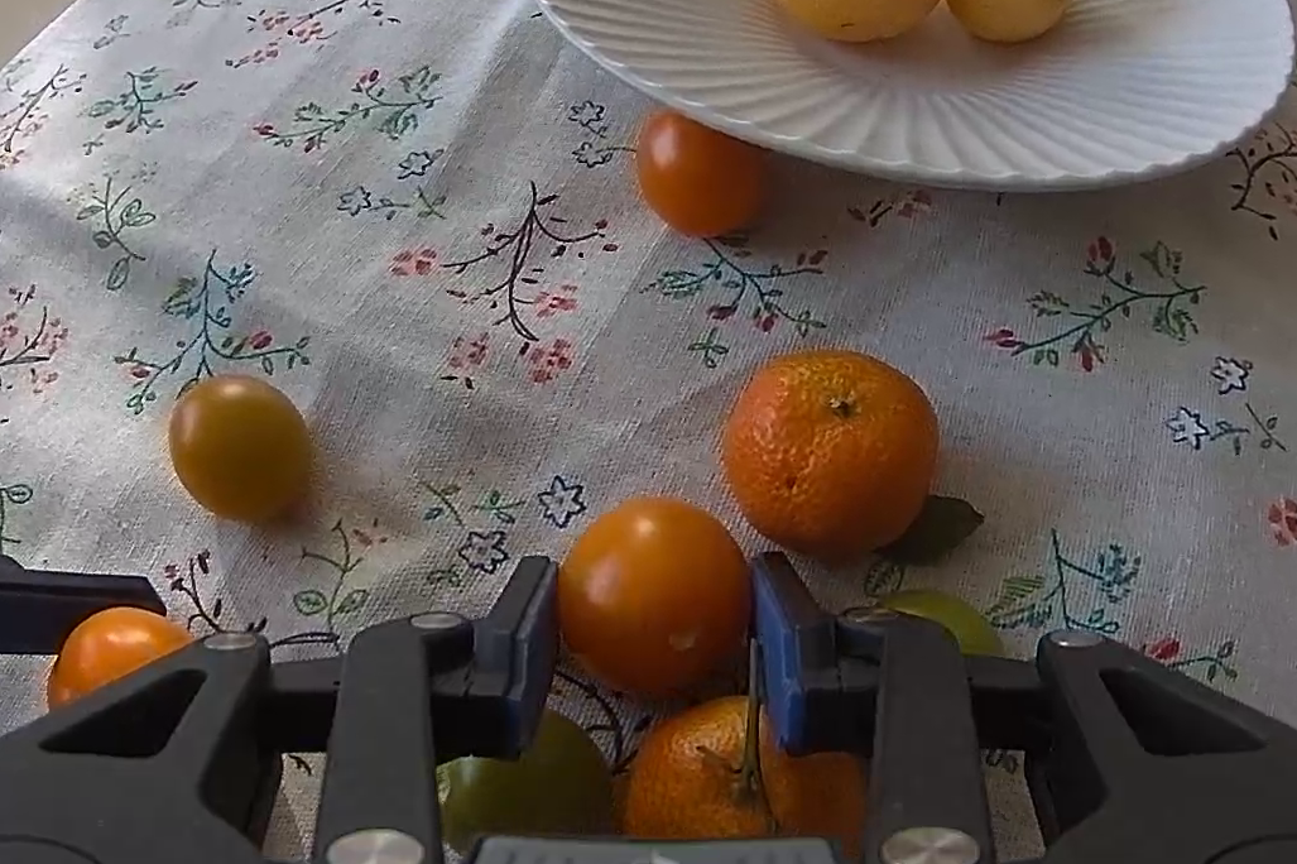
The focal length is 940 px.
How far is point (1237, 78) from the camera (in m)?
0.19
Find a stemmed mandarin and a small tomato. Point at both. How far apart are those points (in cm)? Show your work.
Stemmed mandarin: at (723, 767), depth ≈ 11.5 cm
Small tomato: at (697, 172), depth ≈ 20.4 cm
Difference in the image plane ≈ 9.5 cm
Depth difference = 20.4 - 11.5 = 8.9 cm
Total distance = √(difference in the image plane² + depth difference²) = √(9.5² + 8.9²) = 13.0 cm
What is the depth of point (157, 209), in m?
0.23
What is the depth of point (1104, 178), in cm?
16.3
